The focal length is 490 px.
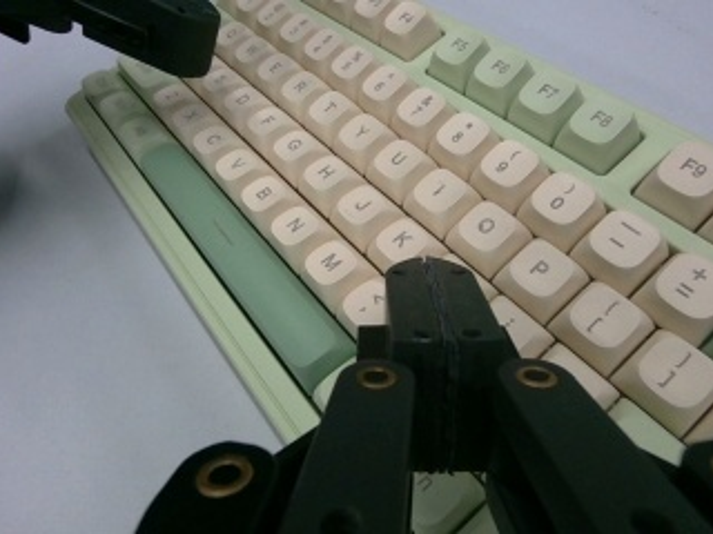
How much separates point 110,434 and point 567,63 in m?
0.23

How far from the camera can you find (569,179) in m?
0.13

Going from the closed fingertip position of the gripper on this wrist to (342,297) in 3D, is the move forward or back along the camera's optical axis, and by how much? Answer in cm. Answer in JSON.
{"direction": "forward", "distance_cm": 2.2}

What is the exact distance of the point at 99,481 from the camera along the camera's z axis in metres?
0.15

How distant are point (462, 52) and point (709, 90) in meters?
0.10

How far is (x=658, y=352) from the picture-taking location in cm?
10.4

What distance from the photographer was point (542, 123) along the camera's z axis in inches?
5.66

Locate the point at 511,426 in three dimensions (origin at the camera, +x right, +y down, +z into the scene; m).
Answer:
(0.020, 0.021, 0.062)

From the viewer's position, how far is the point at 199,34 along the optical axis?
0.16 m

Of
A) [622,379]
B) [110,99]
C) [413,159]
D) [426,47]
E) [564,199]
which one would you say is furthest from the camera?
[110,99]

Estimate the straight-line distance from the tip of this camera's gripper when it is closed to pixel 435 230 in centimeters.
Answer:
3.5

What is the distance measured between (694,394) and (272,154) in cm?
14.1

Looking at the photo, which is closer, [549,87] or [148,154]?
[549,87]

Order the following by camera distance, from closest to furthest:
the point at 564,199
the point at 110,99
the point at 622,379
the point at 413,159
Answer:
the point at 622,379, the point at 564,199, the point at 413,159, the point at 110,99

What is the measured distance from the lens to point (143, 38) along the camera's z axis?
0.519 ft

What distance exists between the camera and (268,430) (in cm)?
14.7

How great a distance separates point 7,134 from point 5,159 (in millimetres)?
21

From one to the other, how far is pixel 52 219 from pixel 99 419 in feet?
0.35

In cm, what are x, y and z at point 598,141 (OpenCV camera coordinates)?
(6.8, -3.5, 13.2)

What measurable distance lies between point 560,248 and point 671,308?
0.099ft

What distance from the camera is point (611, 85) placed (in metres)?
0.19

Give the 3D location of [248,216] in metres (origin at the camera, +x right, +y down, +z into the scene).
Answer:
(-0.035, -0.016, 0.160)

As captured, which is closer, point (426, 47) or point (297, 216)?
point (297, 216)

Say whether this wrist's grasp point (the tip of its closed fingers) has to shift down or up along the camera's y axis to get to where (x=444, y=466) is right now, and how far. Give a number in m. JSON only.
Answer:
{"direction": "down", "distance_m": 0.025}

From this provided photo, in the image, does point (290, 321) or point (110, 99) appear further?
point (110, 99)

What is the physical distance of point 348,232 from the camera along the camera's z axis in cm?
14.7

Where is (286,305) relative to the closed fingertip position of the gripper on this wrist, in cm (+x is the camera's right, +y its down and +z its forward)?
(-3.4, 0.5, 2.6)
